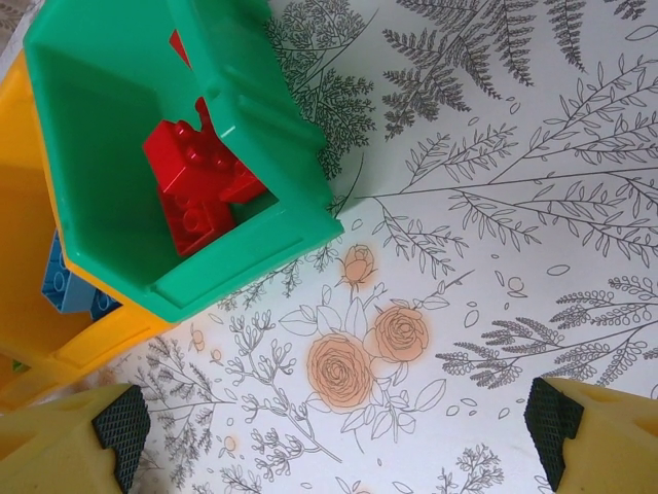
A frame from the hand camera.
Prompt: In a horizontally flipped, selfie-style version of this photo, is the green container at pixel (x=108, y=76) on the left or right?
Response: Right.

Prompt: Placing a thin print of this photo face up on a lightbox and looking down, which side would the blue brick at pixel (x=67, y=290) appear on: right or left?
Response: Left.

